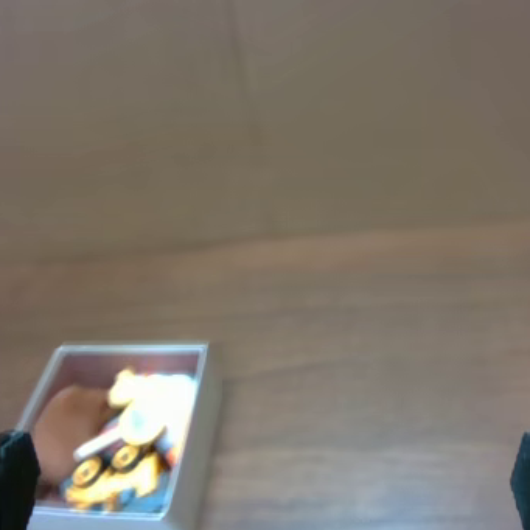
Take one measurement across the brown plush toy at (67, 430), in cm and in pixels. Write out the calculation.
Actual size ~ 5.8 cm
Endpoints: (42, 412), (84, 442)
Size in pixels = sqrt((84 - 42)**2 + (442 - 412)**2) = 52 px
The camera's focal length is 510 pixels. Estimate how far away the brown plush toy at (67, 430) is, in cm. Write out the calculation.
Distance = focal length * actual size / size in pixels = 510 * 5.8 / 52 = 56.9 cm
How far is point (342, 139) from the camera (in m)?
0.703
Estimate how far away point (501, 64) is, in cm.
61.7
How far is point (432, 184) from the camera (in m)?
0.747
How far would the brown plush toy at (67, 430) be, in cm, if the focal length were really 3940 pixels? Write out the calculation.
Distance = focal length * actual size / size in pixels = 3940 * 5.8 / 52 = 439.5 cm
